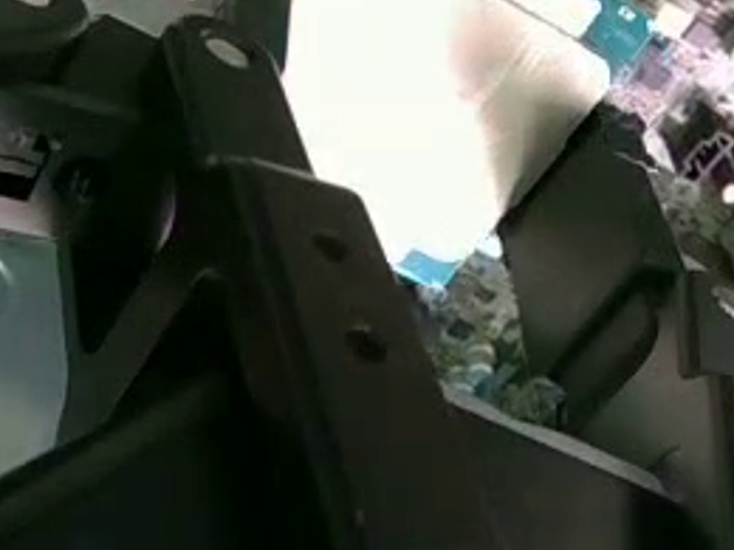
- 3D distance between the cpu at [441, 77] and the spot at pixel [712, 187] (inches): 6.3
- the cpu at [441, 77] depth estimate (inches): 5.6
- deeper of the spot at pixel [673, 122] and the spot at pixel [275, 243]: spot at pixel [673, 122]
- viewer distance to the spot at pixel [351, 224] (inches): 3.6
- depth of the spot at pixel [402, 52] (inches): 5.5
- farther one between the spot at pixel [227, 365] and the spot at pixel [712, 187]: spot at pixel [712, 187]
